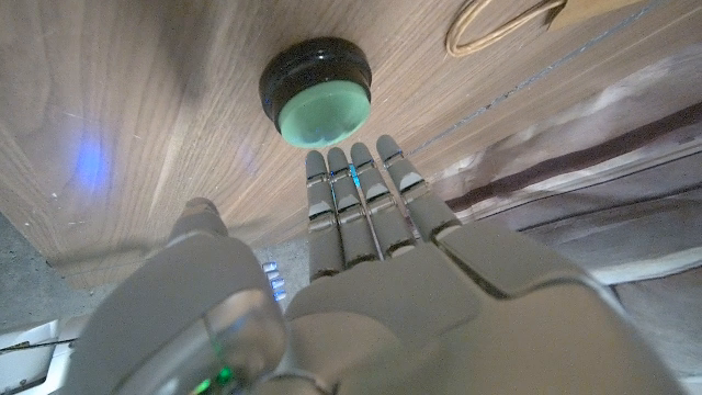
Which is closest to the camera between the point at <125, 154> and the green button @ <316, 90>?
green button @ <316, 90>

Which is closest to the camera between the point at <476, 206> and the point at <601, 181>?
point at <601, 181>

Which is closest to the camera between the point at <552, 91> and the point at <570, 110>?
point at <552, 91>

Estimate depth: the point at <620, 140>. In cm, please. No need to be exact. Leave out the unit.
44

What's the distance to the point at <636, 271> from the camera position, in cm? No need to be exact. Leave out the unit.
41

